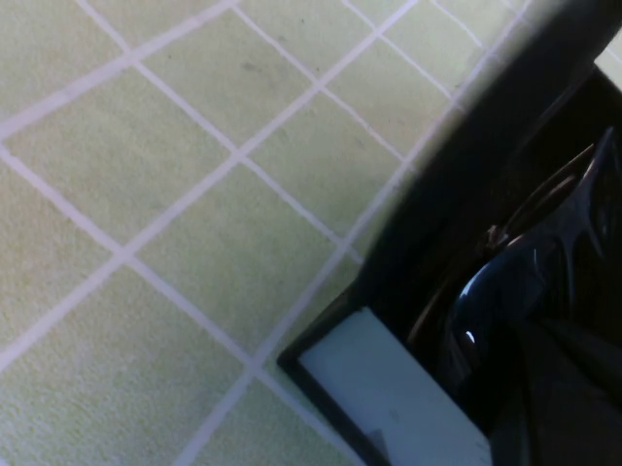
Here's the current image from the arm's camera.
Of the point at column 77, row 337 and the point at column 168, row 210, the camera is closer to the point at column 77, row 337.
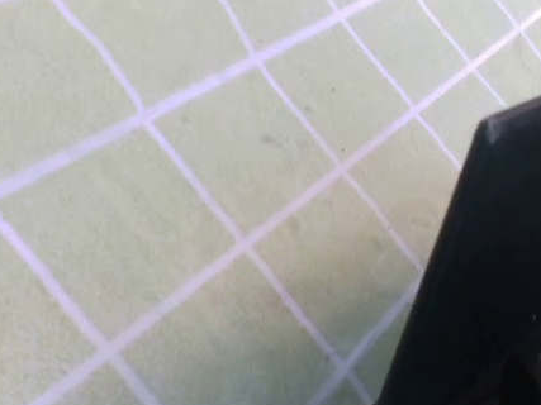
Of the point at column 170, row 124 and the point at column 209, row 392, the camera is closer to the point at column 209, row 392.
